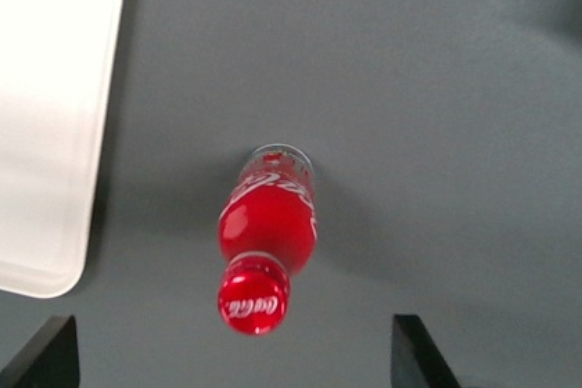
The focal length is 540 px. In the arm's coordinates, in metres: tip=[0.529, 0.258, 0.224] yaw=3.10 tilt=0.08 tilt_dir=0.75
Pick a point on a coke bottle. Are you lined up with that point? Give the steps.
Coke bottle: at (266, 218)
Where the gripper would land: (256, 210)
Error right in the image: about 0.005 m
Error up in the image: about -0.003 m
Image right, in the arm's axes = (cos(yaw), sin(yaw)) = (cos(3.10), sin(3.10)) = (-0.999, 0.042)
Image up, in the arm's axes = (-sin(yaw), cos(yaw)) = (-0.042, -0.999)
Move = error right * image right + error up * image up = 0.005 * (-0.999, 0.042) + (-0.003) * (-0.042, -0.999) = (-0.005, 0.003) m
Goal = tip + move = (0.529, 0.258) + (-0.005, 0.003) = (0.524, 0.261) m
Length of the move = sqrt((-0.005)^2 + 0.003^2) = 0.006 m
Lined up (within 0.02 m)? 0.006 < 0.02, so yes
